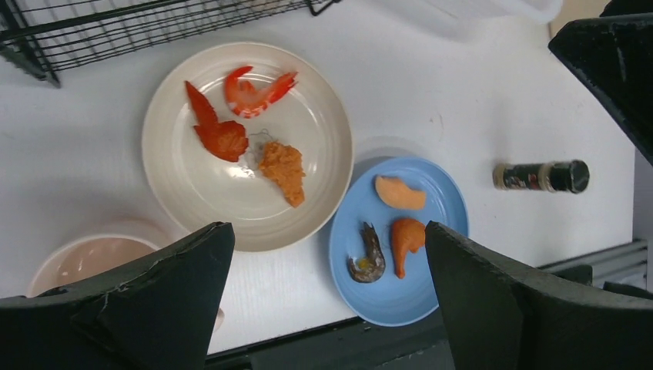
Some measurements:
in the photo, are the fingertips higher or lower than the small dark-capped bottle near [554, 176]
lower
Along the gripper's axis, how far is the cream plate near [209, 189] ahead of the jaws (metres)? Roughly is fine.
0.12
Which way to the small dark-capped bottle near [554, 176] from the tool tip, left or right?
right
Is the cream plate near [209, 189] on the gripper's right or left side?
left
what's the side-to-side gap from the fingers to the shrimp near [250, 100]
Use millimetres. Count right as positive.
-77
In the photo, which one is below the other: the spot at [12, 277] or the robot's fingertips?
the spot at [12, 277]
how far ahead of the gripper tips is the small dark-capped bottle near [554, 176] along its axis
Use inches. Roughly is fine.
7
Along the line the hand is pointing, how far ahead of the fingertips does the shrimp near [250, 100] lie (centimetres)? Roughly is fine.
19
